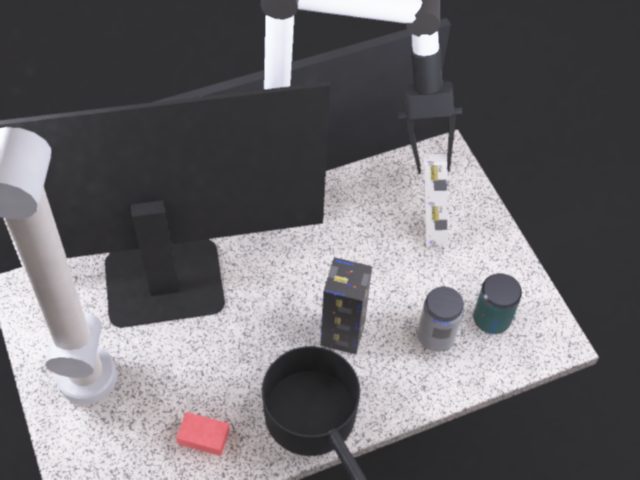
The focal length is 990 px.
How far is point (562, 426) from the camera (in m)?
2.753
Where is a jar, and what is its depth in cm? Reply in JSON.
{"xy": [440, 318], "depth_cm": 174.6}
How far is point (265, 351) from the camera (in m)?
1.844
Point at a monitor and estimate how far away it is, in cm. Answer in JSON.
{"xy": [179, 189], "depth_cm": 166.8}
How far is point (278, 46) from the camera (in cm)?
157.8
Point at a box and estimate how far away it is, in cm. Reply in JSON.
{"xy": [345, 305], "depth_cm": 170.1}
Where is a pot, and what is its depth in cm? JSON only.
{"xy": [312, 403], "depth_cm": 178.5}
